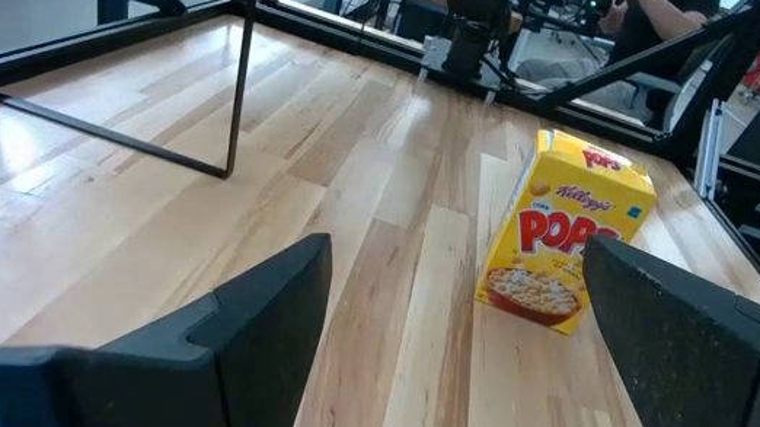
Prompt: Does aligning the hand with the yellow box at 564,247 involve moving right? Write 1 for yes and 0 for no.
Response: 1

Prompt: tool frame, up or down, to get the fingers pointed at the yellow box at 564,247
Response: down

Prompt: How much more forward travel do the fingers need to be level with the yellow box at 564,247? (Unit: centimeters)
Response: 17.3 centimeters

